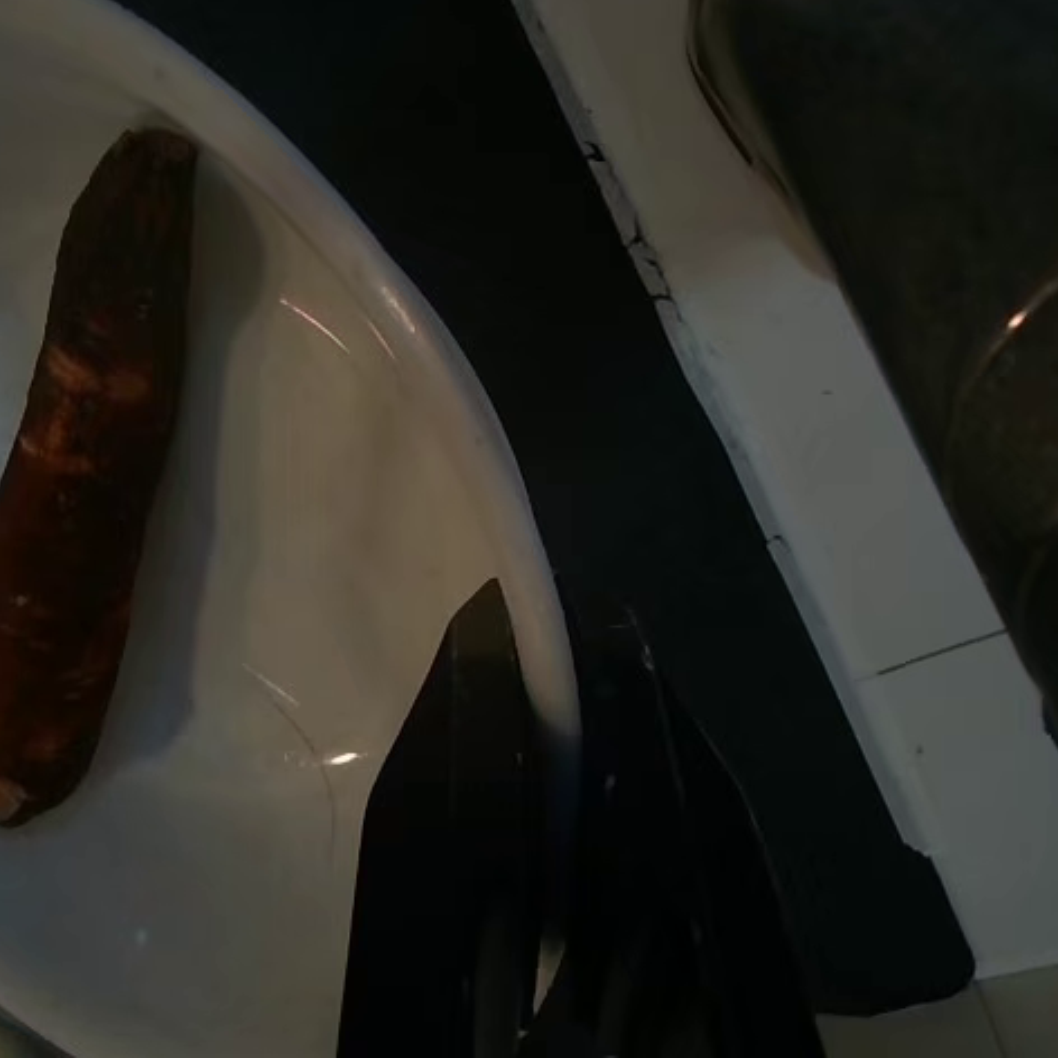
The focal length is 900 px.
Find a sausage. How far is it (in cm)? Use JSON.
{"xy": [54, 574], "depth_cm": 13.1}
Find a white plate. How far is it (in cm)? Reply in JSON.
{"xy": [164, 917], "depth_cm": 14.5}
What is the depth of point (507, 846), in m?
0.068
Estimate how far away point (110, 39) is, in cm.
7.3
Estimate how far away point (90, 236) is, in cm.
10.9
